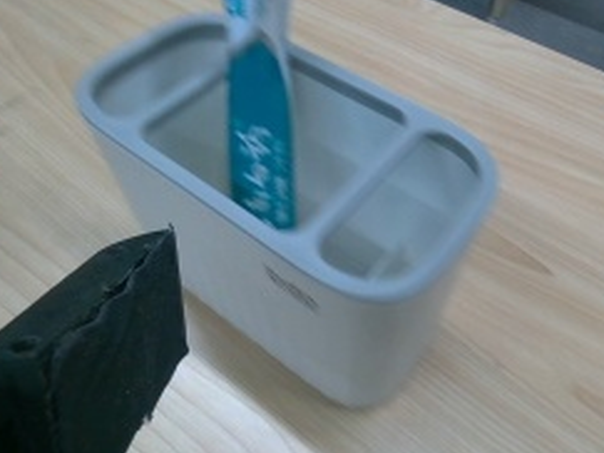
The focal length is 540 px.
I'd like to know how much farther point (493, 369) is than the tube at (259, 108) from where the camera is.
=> 0.055 m.
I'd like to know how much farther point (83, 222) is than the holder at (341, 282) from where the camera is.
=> 0.163 m.
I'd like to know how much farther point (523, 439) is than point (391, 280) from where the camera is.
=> 0.079 m.
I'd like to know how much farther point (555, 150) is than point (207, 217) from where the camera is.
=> 0.150 m.
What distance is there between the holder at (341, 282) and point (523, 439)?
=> 0.140 m.
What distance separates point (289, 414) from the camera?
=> 0.244 m.
